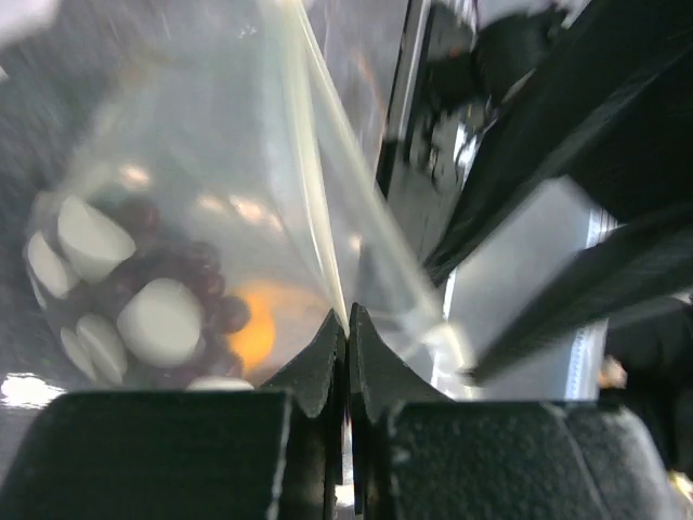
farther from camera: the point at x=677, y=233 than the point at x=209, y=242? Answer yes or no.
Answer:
no
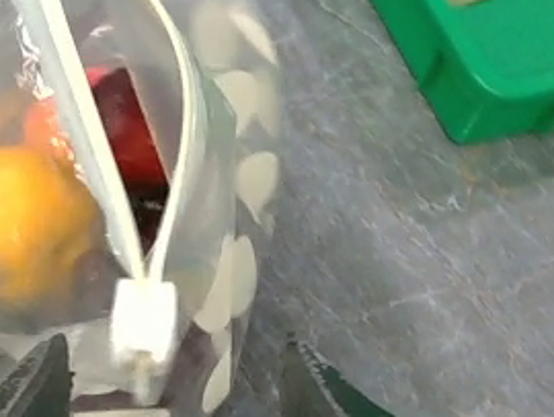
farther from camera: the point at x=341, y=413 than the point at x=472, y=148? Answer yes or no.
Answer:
no
